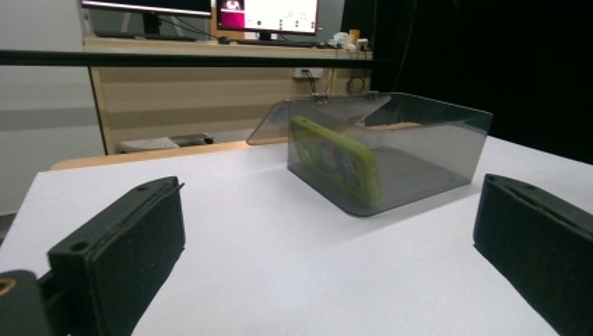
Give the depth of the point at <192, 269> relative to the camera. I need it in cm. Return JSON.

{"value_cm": 24.2}

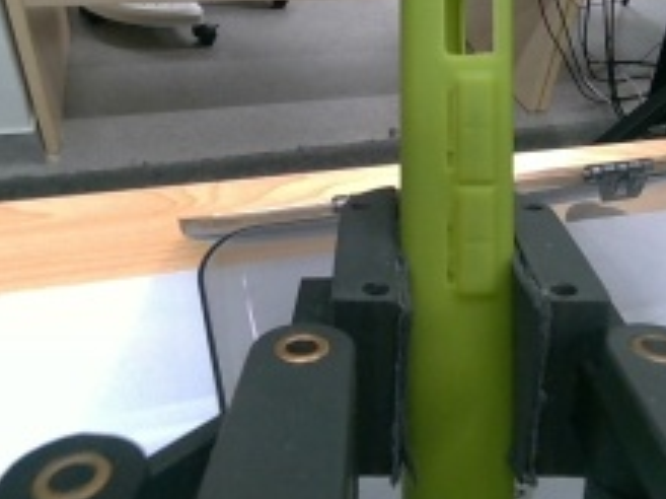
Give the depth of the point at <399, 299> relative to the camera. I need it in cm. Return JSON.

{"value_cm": 8.0}

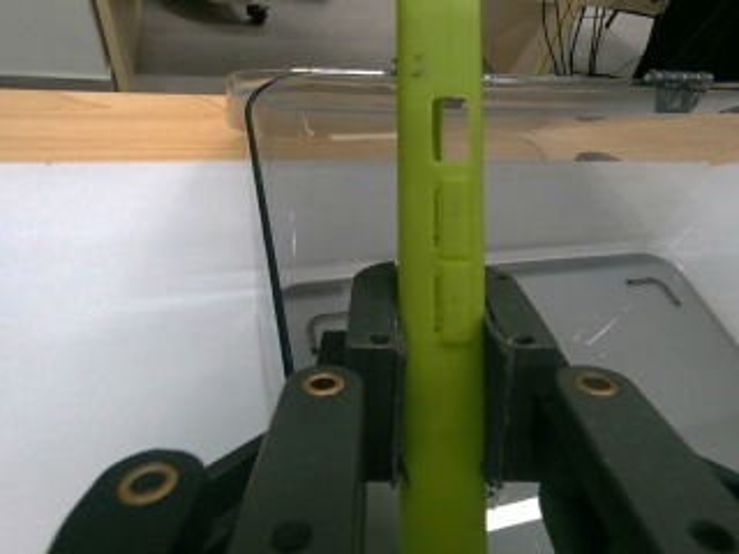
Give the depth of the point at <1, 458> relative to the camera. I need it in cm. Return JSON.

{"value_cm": 16.2}

